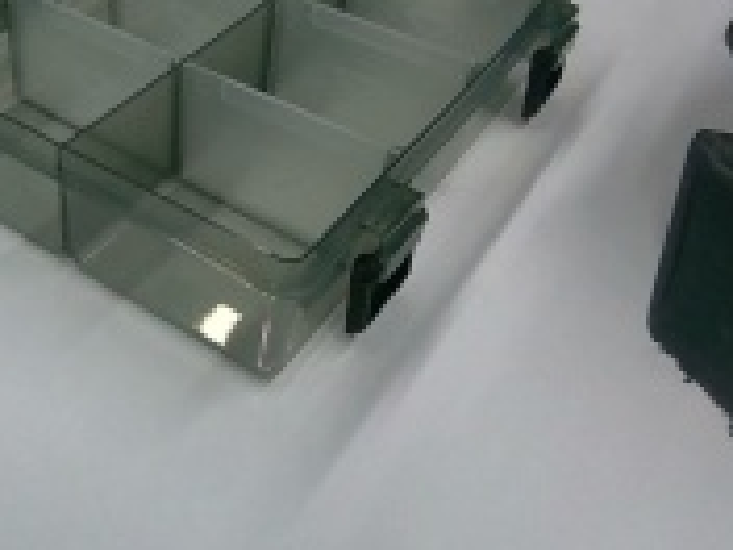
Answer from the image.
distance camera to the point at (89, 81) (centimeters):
25.3
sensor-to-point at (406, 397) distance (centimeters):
22.4
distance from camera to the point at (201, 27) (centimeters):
28.4
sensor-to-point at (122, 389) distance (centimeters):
20.8
